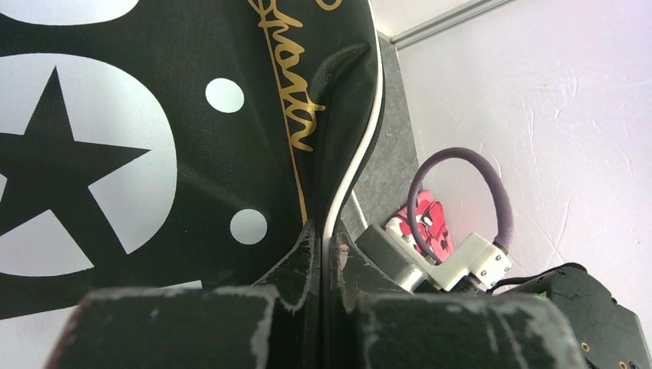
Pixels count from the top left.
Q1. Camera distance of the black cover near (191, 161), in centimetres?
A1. 18.7 centimeters

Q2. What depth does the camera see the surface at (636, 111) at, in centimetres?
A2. 58.9 centimeters

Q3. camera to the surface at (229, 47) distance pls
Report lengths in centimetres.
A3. 19.7 centimeters

